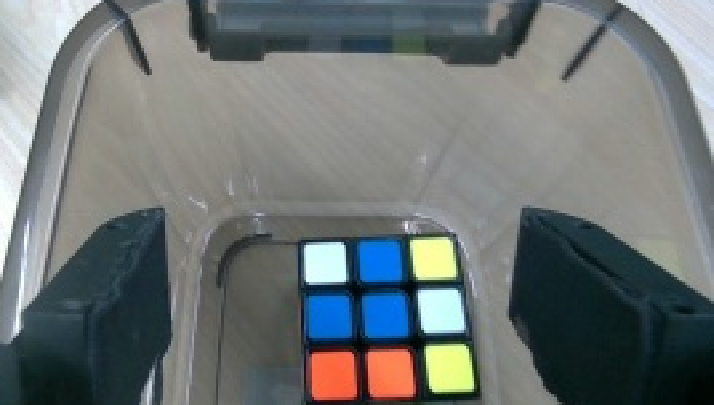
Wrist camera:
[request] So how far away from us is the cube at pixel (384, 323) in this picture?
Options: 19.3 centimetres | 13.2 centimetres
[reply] 19.3 centimetres
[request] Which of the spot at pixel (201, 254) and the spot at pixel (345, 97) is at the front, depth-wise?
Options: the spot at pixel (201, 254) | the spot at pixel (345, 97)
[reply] the spot at pixel (345, 97)
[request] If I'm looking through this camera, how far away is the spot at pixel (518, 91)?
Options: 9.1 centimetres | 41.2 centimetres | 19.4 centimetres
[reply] 19.4 centimetres
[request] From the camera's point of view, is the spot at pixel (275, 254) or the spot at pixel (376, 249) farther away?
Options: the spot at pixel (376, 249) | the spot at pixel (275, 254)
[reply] the spot at pixel (275, 254)
